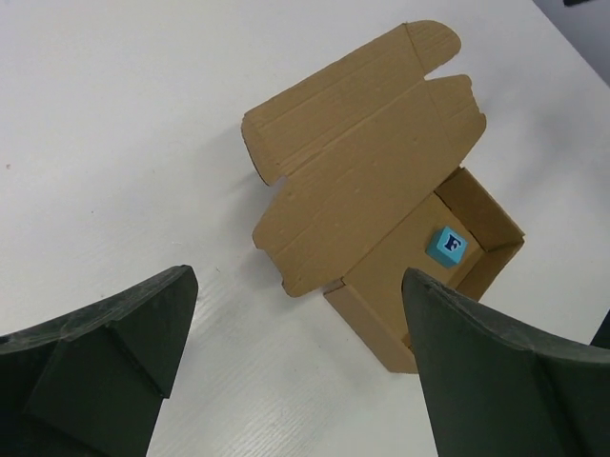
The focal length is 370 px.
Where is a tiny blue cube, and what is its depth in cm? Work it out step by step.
Position in the image: (448, 247)
Edges: (432, 236), (462, 258)
Size in the image = √((462 - 432)² + (258 - 236)²) = 37 px
True size ≈ 3.5 cm
Depth = focal length × true size / size in the image = 370 × 3.5 / 37 = 35.0 cm
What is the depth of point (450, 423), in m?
0.097
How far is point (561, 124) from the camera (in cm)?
51.8
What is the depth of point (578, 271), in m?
0.439
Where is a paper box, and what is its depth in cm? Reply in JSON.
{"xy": [369, 140], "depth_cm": 29.8}
